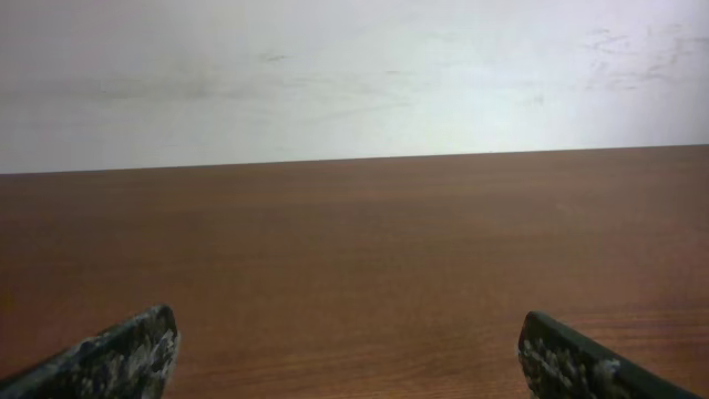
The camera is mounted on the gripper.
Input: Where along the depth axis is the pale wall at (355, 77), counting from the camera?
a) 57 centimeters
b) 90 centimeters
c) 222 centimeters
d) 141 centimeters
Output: a) 57 centimeters
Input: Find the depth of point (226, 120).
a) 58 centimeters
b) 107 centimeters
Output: a) 58 centimeters
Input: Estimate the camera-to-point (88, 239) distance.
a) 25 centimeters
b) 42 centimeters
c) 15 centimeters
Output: b) 42 centimeters
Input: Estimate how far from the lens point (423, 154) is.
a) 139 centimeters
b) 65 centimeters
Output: b) 65 centimeters
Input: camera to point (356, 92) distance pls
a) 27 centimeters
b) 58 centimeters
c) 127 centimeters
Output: b) 58 centimeters
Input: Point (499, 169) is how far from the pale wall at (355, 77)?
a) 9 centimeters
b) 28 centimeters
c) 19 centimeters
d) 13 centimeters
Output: b) 28 centimeters
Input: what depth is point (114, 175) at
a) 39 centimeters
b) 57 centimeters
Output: b) 57 centimeters
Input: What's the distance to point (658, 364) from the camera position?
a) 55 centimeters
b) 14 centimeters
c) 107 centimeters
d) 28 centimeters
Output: d) 28 centimeters
